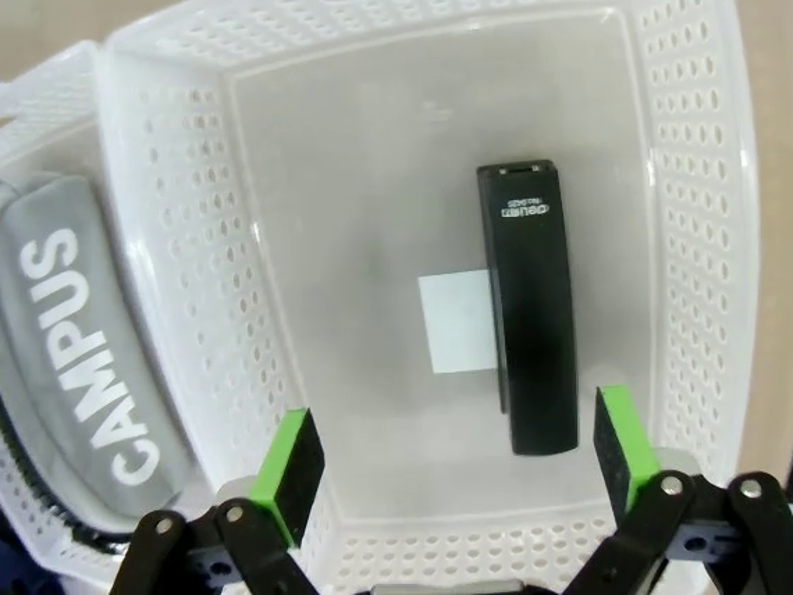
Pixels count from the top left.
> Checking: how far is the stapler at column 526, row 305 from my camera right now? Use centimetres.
Roughly 18.0 centimetres.
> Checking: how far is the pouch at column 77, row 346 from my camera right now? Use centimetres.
Roughly 22.1 centimetres.
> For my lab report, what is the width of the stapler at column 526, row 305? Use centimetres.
Roughly 3.0 centimetres.
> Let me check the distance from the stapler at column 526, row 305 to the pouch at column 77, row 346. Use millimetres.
Roughly 219 millimetres.
